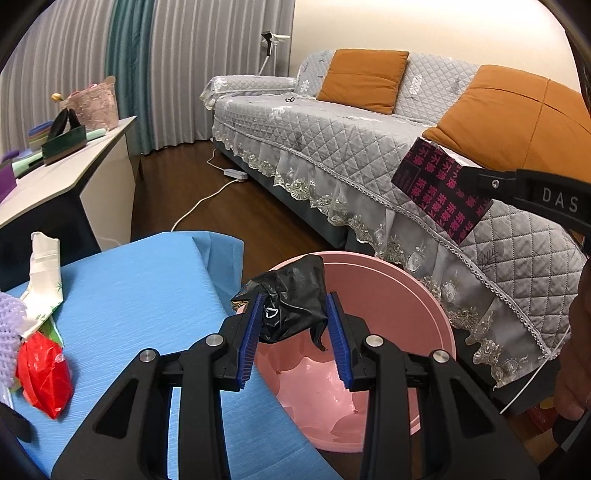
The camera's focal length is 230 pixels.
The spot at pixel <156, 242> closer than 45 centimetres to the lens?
Yes.

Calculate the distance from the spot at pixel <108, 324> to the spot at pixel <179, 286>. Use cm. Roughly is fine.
About 9 centimetres.

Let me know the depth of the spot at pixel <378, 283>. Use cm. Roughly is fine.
About 31 centimetres.

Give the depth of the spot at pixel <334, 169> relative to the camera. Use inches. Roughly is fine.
About 22 inches.

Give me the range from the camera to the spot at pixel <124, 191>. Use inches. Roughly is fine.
About 19 inches.

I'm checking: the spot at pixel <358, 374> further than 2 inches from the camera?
Yes.

